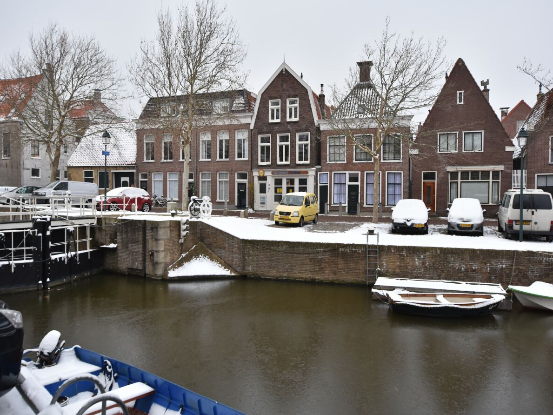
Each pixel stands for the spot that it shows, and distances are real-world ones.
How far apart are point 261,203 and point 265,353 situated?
2115 cm

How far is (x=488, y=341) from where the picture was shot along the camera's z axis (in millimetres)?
10199

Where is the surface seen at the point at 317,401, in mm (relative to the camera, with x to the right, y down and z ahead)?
(733, 3440, 7137)

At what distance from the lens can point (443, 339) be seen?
10.4 m

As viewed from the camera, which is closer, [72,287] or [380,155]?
[72,287]

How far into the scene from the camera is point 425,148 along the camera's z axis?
2654cm

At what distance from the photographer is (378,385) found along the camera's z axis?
775 centimetres

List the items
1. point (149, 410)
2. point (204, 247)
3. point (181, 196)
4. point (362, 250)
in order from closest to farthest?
1. point (149, 410)
2. point (362, 250)
3. point (204, 247)
4. point (181, 196)

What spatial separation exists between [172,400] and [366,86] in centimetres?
2475

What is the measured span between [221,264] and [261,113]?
15.5 metres

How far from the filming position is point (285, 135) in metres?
29.2

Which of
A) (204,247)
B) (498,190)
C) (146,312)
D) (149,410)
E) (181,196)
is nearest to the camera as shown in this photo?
(149,410)

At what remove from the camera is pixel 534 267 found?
13.6m

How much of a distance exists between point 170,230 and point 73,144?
30.1 m

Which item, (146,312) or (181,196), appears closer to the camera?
(146,312)

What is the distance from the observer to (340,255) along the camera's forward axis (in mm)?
15572

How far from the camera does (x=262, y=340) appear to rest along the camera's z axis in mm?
10086

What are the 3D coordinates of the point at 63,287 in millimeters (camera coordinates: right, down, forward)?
(-8178, 3073, 15425)

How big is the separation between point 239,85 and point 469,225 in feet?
47.1

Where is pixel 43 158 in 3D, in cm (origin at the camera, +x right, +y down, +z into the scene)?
(-2232, -469, 3849)

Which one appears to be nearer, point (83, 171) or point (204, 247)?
point (204, 247)

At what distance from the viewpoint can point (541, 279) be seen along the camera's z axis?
1358 cm

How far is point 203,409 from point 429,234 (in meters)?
14.8
